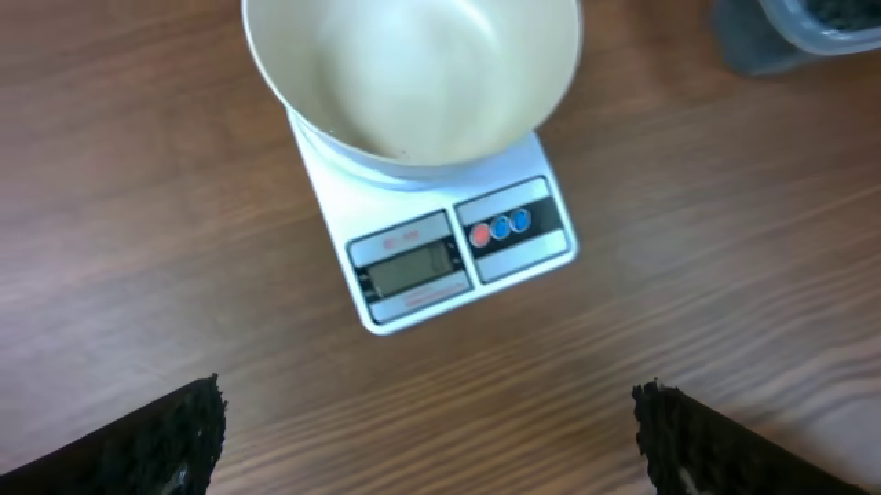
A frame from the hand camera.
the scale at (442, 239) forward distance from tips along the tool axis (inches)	7
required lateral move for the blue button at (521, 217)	right
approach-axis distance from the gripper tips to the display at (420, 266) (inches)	7
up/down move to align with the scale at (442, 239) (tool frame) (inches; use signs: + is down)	2
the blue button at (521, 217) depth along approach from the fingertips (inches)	8
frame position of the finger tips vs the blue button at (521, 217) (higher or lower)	lower
